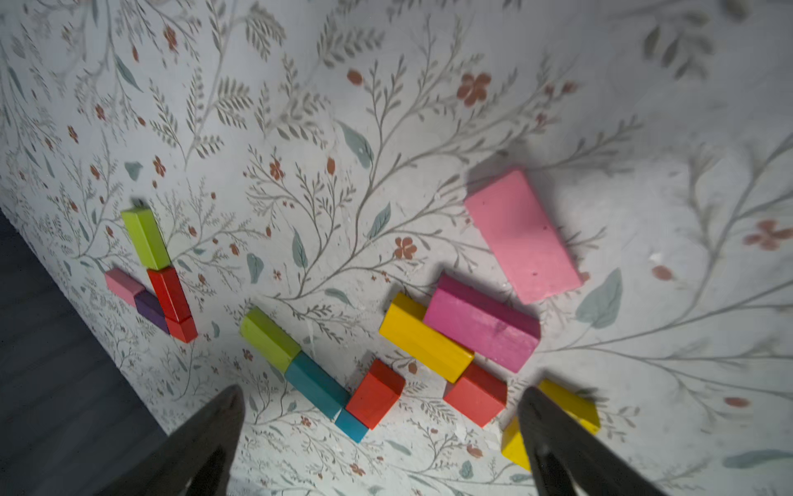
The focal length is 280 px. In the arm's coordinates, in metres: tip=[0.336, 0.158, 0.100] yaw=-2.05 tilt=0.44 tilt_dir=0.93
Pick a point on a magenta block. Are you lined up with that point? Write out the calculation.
Magenta block: pixel (464, 314)
Spot straight below the gripper: (445, 283)
Gap right in the picture ≈ 0.013 m
Gap up in the picture ≈ -0.015 m
Picture right, in the arm's axes = (cos(yaw), sin(yaw)) = (cos(-2.05), sin(-2.05)) = (-0.461, -0.887)
Picture up, in the arm's axes = (-sin(yaw), cos(yaw)) = (0.887, -0.461)
Move = gap right * picture right + gap up * picture up = 0.013 * (-0.461, -0.887) + (-0.015) * (0.887, -0.461) = (-0.019, -0.005) m
Goal = tip + move = (0.336, 0.158) + (-0.019, -0.005) = (0.317, 0.153) m
Distance to move = sqrt((-0.019)^2 + (-0.005)^2) = 0.01965 m
Lined up (within 0.02 m)? 0.01965 < 0.02, so yes
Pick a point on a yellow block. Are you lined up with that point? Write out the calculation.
Yellow block: pixel (403, 327)
Spot straight below the gripper: (445, 283)
Gap right in the picture ≈ -0.025 m
Gap up in the picture ≈ -0.037 m
Picture right, in the arm's axes = (cos(yaw), sin(yaw)) = (cos(-2.05), sin(-2.05)) = (-0.461, -0.887)
Picture up, in the arm's axes = (-sin(yaw), cos(yaw)) = (0.887, -0.461)
Move = gap right * picture right + gap up * picture up = -0.025 * (-0.461, -0.887) + (-0.037) * (0.887, -0.461) = (-0.021, 0.039) m
Goal = tip + move = (0.336, 0.158) + (-0.021, 0.039) = (0.315, 0.197) m
Distance to move = sqrt((-0.021)^2 + 0.039^2) = 0.044 m
Lined up (within 0.02 m)? 0.044 >= 0.02, so no
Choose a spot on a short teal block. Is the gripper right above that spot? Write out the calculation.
Short teal block: pixel (307, 376)
Spot straight below the gripper: (445, 283)
Gap right in the picture ≈ -0.117 m
Gap up in the picture ≈ -0.120 m
Picture right, in the arm's axes = (cos(yaw), sin(yaw)) = (cos(-2.05), sin(-2.05)) = (-0.461, -0.887)
Picture up, in the arm's axes = (-sin(yaw), cos(yaw)) = (0.887, -0.461)
Move = gap right * picture right + gap up * picture up = -0.117 * (-0.461, -0.887) + (-0.120) * (0.887, -0.461) = (-0.053, 0.159) m
Goal = tip + move = (0.336, 0.158) + (-0.053, 0.159) = (0.283, 0.317) m
Distance to move = sqrt((-0.053)^2 + 0.159^2) = 0.168 m
Lined up (within 0.02 m)? 0.168 >= 0.02, so no
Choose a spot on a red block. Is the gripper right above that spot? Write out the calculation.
Red block: pixel (376, 397)
Spot straight below the gripper: (445, 283)
Gap right in the picture ≈ -0.046 m
Gap up in the picture ≈ -0.109 m
Picture right, in the arm's axes = (cos(yaw), sin(yaw)) = (cos(-2.05), sin(-2.05)) = (-0.461, -0.887)
Picture up, in the arm's axes = (-sin(yaw), cos(yaw)) = (0.887, -0.461)
Move = gap right * picture right + gap up * picture up = -0.046 * (-0.461, -0.887) + (-0.109) * (0.887, -0.461) = (-0.075, 0.091) m
Goal = tip + move = (0.336, 0.158) + (-0.075, 0.091) = (0.261, 0.249) m
Distance to move = sqrt((-0.075)^2 + 0.091^2) = 0.118 m
Lined up (within 0.02 m)? 0.118 >= 0.02, so no
